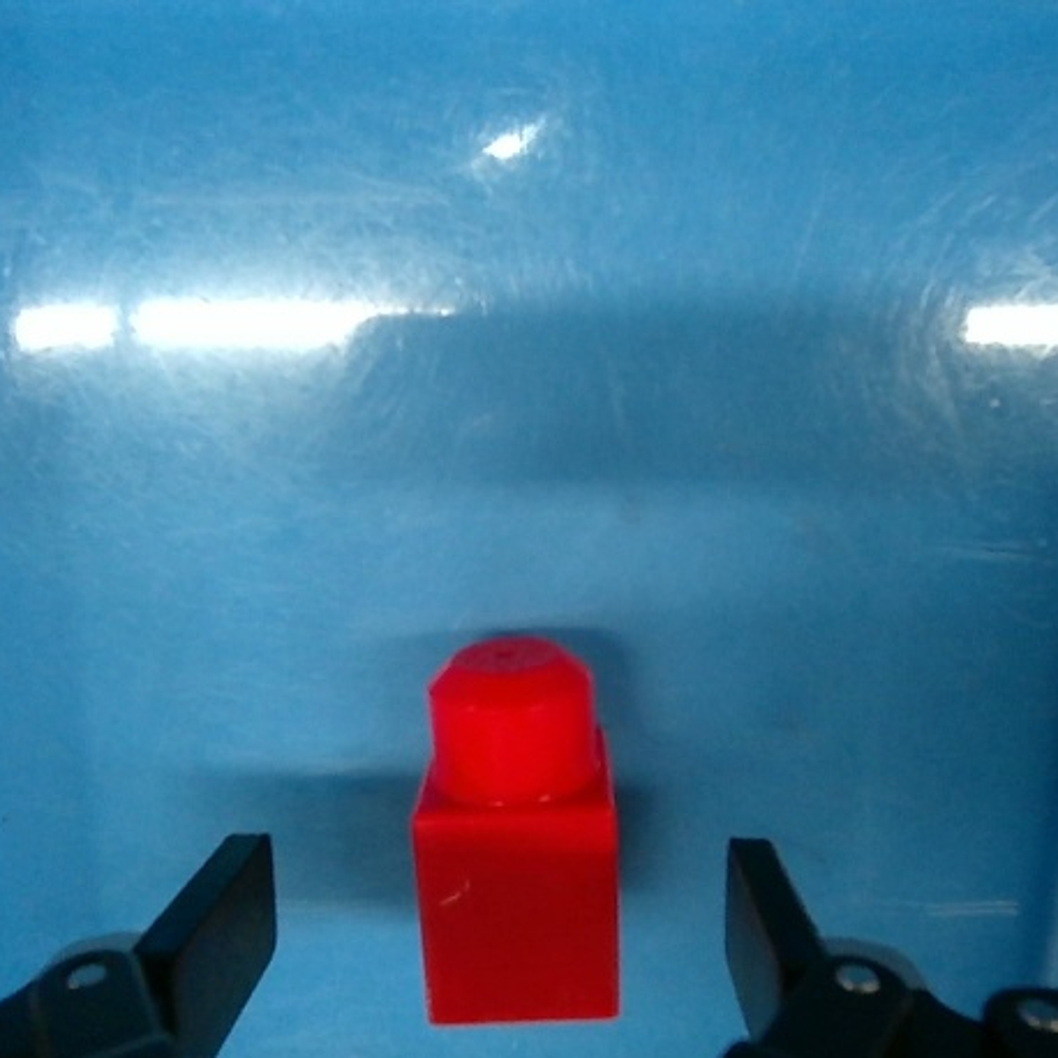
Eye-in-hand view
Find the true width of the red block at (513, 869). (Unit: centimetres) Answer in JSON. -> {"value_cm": 3.1}
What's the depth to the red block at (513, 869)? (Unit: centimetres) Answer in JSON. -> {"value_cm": 13.6}
